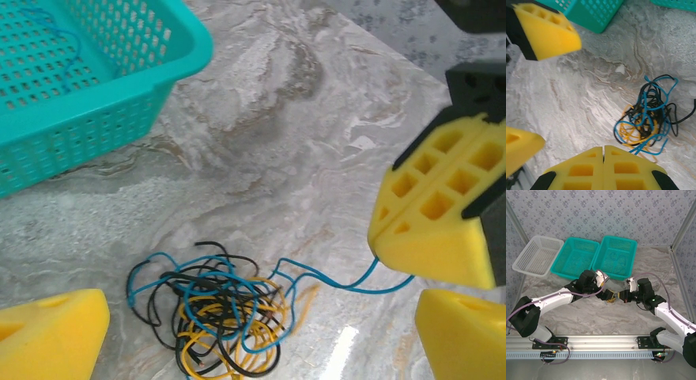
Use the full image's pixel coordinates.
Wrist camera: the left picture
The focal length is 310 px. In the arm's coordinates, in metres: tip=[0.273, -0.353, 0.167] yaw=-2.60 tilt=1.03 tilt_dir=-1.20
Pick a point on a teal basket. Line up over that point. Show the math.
Teal basket: at (79, 134)
Spot straight below the gripper: (203, 349)
Error right in the image ≈ -0.100 m
Error up in the image ≈ 0.117 m
Image right, in the arm's axes = (cos(yaw), sin(yaw)) = (cos(-2.60), sin(-2.60)) = (-0.857, -0.516)
Image up, in the arm's axes = (-sin(yaw), cos(yaw)) = (0.516, -0.857)
Move = error right * image right + error up * image up = -0.100 * (-0.857, -0.516) + 0.117 * (0.516, -0.857) = (0.146, -0.049) m
Goal = tip + move = (0.273, -0.353) + (0.146, -0.049) = (0.419, -0.402) m
Distance to move = sqrt(0.146^2 + (-0.049)^2) = 0.154 m
Lined up before the move (within 0.02 m)? 0.154 >= 0.02, so no
